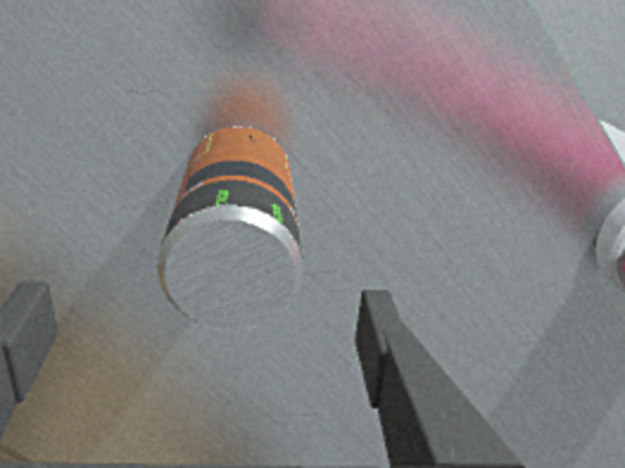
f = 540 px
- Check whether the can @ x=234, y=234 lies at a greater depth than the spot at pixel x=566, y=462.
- No.
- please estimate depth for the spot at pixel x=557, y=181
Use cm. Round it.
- 37 cm.
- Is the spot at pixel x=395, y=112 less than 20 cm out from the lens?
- No.
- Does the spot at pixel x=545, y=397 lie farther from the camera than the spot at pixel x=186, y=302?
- Yes.
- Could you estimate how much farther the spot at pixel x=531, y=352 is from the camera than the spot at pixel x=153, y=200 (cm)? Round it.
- 9 cm.
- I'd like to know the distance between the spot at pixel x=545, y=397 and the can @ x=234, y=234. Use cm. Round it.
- 35 cm.
